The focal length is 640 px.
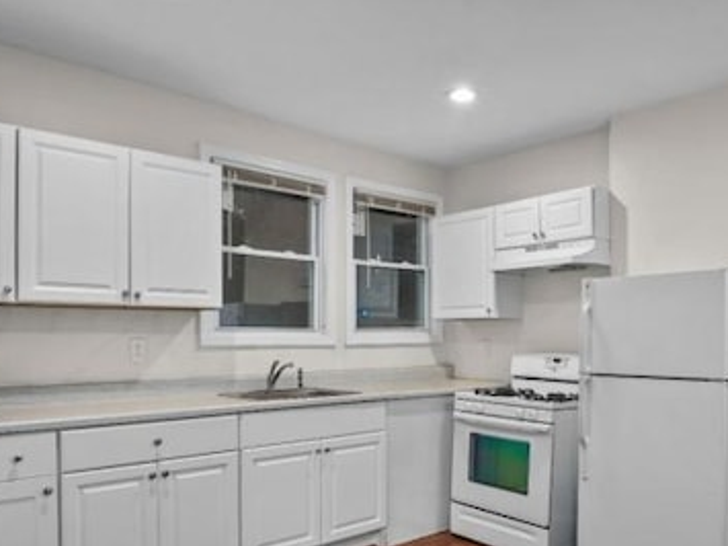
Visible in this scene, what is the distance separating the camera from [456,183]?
518 centimetres

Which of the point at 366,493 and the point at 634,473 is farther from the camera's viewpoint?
the point at 366,493

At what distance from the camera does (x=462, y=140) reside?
4.53m

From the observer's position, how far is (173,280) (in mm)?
3479

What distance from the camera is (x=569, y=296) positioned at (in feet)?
14.0

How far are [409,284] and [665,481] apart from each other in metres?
2.68

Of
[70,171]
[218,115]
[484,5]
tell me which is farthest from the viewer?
[218,115]

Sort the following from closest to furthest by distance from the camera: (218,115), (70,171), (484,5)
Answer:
(484,5)
(70,171)
(218,115)

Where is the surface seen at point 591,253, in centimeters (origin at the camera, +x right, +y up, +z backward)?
(137, 12, -373)

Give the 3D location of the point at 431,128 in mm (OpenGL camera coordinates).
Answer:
(465, 941, -4300)

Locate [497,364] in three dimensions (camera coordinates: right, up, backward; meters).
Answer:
(1.01, -0.68, -4.70)

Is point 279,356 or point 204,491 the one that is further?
point 279,356

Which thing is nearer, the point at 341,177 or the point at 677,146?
the point at 677,146

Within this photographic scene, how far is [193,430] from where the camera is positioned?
313cm

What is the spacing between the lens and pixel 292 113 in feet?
13.6

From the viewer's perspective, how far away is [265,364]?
413cm

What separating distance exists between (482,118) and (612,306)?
63.5 inches

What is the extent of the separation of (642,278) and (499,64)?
1298mm

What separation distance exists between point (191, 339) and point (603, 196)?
2571mm

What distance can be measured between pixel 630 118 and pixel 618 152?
21cm

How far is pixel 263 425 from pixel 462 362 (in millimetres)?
2079

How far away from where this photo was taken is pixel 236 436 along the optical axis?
10.7ft

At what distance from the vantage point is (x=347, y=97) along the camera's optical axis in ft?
12.6
